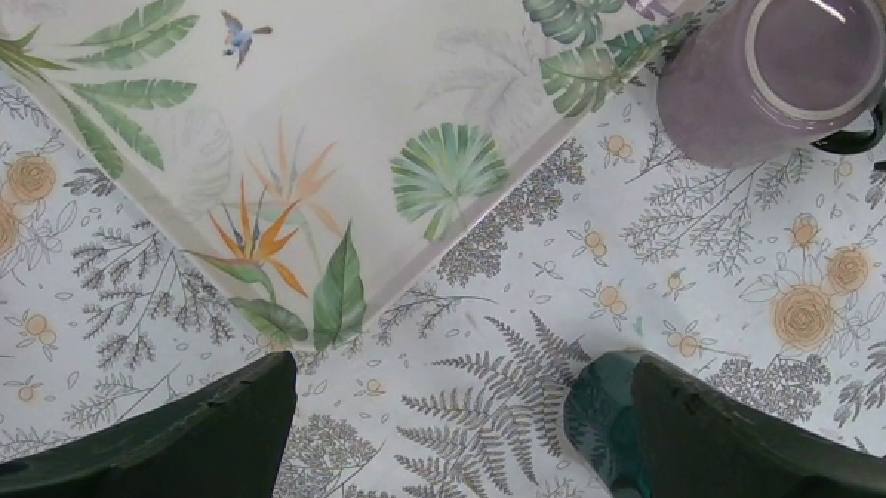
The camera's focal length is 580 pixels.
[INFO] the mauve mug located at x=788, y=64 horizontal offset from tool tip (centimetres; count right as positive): +15
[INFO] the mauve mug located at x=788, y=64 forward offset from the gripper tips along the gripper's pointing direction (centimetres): 18
